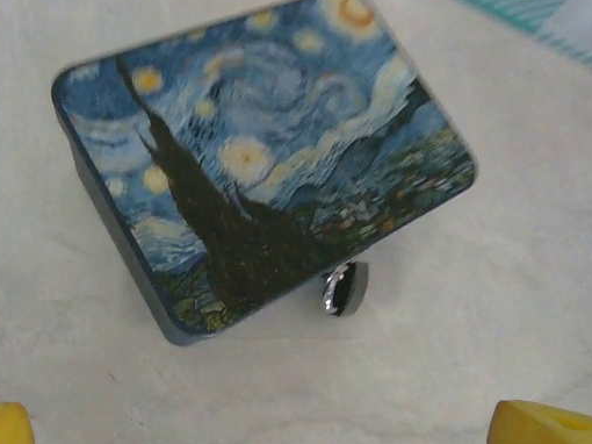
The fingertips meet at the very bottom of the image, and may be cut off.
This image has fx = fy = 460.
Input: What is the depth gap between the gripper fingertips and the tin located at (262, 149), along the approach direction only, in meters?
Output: 0.136
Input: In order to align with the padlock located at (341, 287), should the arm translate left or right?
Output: right
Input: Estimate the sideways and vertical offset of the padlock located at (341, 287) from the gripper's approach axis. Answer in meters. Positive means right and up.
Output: [0.045, -0.048]
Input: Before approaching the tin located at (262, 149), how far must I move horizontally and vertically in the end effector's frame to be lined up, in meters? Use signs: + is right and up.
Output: [0.003, 0.025]
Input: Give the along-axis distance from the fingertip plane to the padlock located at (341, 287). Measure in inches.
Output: 5.5
